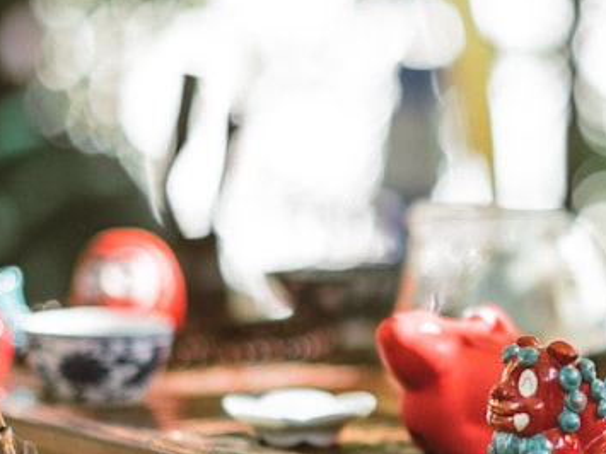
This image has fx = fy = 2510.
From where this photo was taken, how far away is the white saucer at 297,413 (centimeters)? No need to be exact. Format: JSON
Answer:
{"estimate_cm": 105}
